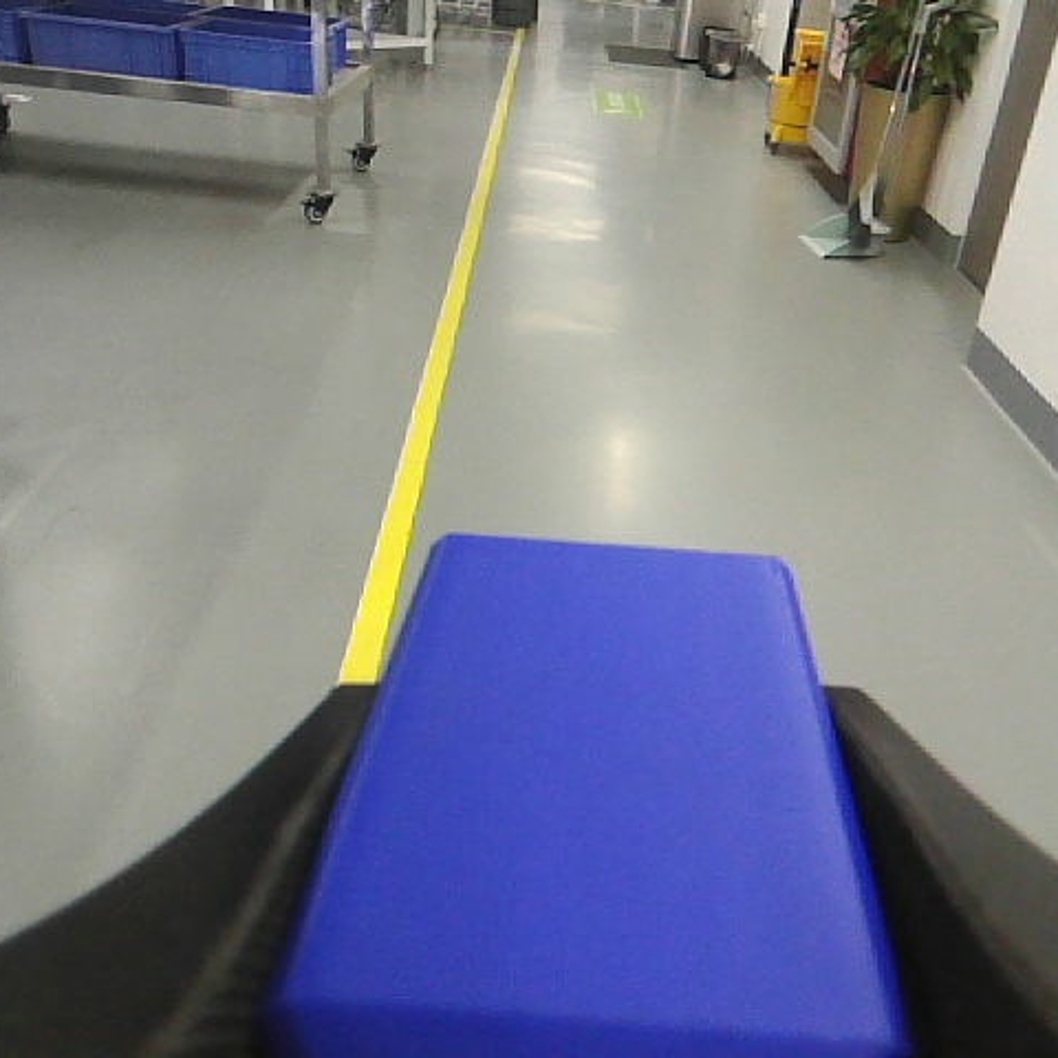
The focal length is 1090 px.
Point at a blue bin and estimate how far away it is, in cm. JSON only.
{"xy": [239, 54], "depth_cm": 339.9}
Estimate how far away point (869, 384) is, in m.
2.832
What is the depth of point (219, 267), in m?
3.094
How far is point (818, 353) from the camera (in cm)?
299.6
